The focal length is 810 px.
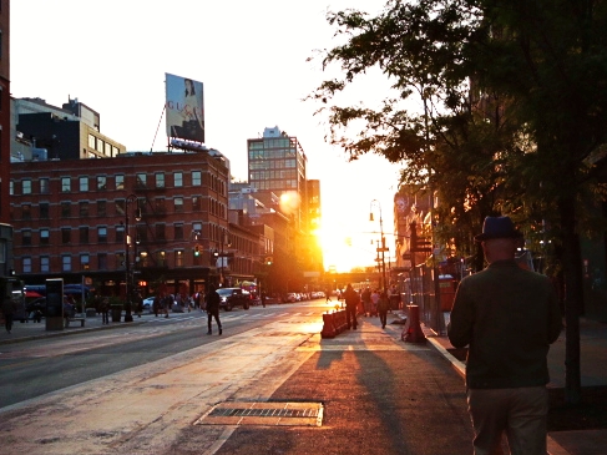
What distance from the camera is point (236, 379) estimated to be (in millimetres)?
14837

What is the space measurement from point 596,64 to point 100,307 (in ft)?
193

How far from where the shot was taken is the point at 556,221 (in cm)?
1039

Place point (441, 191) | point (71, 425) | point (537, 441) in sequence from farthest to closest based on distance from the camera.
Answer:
1. point (441, 191)
2. point (71, 425)
3. point (537, 441)

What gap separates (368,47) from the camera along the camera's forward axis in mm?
11115

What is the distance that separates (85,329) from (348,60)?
3023cm

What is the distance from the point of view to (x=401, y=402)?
1198 centimetres

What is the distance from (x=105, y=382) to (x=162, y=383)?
1138 millimetres

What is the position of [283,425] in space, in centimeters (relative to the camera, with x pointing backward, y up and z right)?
(-985, -239, -24)

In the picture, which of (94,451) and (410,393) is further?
(410,393)

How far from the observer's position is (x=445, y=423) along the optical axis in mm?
10065

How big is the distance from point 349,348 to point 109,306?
1480 inches

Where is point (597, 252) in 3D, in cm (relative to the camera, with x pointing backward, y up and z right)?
(-2614, -81, 954)

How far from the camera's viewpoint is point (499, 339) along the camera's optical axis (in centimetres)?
469

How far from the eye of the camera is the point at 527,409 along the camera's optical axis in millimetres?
4620

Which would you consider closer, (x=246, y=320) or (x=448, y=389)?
(x=448, y=389)

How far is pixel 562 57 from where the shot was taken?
9.10m

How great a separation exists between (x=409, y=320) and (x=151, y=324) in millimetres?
23205

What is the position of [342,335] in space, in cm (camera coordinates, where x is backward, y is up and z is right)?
(-2922, -390, 140)

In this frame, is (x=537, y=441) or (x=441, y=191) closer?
(x=537, y=441)

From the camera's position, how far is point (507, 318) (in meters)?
4.70

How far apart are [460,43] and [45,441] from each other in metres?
6.84

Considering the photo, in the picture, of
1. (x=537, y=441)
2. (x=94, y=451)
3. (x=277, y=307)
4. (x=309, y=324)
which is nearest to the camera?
(x=537, y=441)
